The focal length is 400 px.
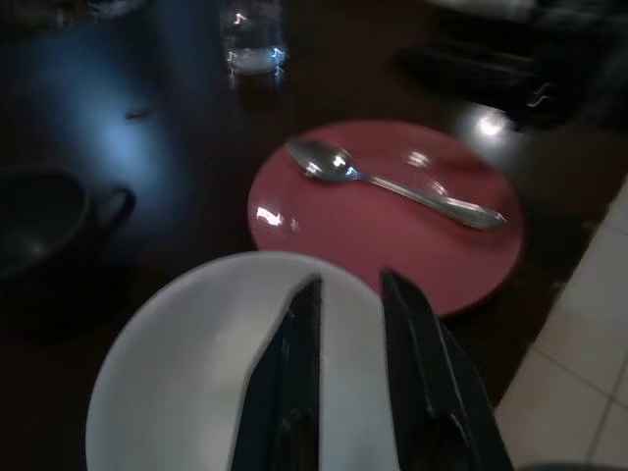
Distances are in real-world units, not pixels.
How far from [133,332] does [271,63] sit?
0.405m

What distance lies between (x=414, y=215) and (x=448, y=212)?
0.091ft

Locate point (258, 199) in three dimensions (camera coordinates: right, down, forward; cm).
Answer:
(-4.8, -2.9, 32.8)

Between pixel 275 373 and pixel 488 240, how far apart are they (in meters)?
0.274

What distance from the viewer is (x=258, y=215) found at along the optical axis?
12.53 inches

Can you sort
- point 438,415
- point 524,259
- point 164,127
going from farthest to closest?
point 164,127
point 524,259
point 438,415

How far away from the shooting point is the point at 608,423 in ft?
2.857

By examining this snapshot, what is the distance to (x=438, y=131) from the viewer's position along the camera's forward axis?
1.370 ft

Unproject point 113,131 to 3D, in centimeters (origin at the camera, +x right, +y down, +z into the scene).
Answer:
(-21.7, -11.0, 42.4)

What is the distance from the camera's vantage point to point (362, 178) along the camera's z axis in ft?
1.186

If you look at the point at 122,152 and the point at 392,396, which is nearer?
the point at 392,396

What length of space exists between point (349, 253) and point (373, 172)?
0.096 meters

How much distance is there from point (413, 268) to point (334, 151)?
0.137 metres

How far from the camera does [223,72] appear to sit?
511 millimetres

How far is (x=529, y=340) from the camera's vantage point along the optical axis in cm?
26.4

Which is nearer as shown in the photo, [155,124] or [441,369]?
[441,369]

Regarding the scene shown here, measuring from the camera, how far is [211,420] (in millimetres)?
225

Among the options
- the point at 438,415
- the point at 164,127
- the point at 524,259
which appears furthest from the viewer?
the point at 164,127

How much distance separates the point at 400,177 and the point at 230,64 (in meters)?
0.292

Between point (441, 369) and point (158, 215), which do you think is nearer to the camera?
point (441, 369)

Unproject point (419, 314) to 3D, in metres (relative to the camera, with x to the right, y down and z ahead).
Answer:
(0.021, 0.016, 0.081)

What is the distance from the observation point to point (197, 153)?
1.305 ft

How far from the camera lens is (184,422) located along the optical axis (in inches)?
8.53
